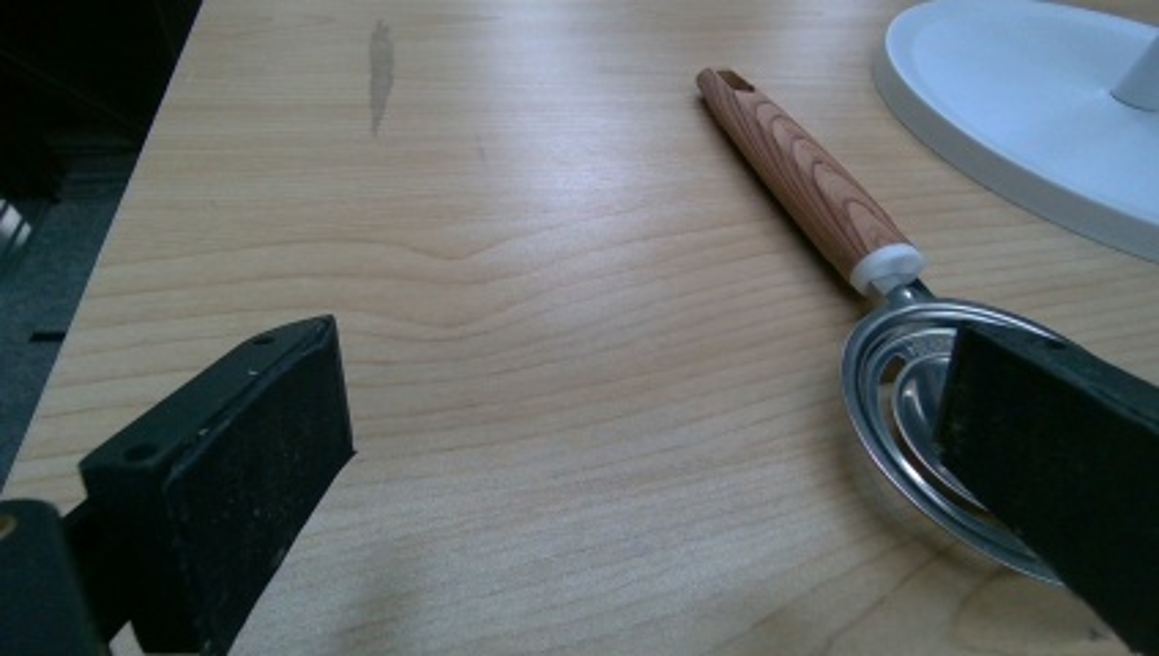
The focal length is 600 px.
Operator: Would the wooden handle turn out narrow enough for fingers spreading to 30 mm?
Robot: yes
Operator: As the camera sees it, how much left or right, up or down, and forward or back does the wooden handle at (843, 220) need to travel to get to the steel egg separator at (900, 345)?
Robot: 6 mm to the right; 34 mm down; 18 mm back
